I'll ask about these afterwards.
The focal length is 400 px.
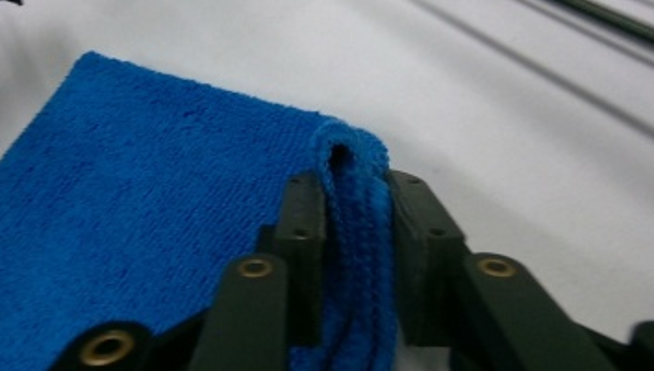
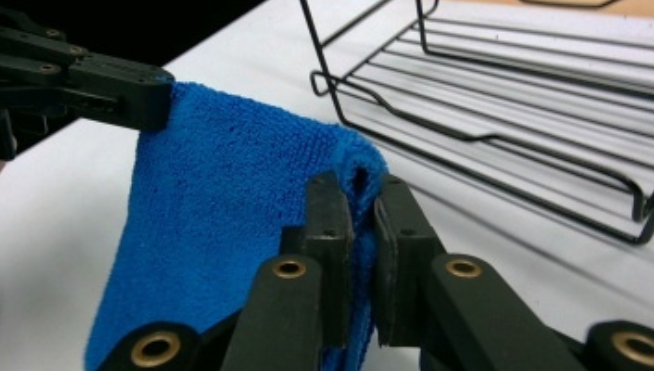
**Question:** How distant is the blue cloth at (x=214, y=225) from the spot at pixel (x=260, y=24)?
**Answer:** 39.8 cm

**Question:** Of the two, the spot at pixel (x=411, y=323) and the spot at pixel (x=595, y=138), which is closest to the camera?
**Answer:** the spot at pixel (x=411, y=323)

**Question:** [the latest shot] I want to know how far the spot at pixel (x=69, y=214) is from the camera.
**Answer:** 32.6 cm

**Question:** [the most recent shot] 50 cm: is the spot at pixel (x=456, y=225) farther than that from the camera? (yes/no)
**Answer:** no

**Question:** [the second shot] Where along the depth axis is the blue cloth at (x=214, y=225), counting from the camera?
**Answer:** 16.1 cm

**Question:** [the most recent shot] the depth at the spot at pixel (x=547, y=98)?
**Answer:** 26.7 cm

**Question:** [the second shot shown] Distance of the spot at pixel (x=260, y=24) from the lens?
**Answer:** 49.4 cm

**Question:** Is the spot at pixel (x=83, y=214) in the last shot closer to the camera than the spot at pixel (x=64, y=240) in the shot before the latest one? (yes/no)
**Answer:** no

